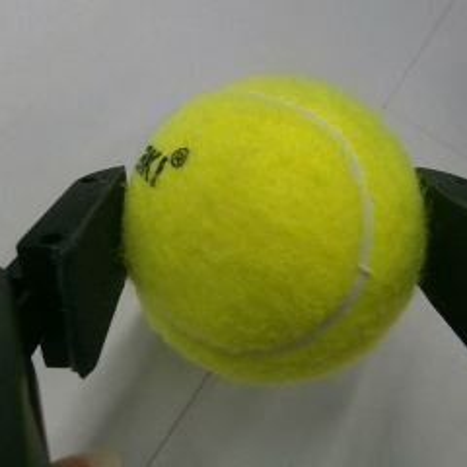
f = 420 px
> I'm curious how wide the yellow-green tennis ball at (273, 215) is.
around 5.3 centimeters
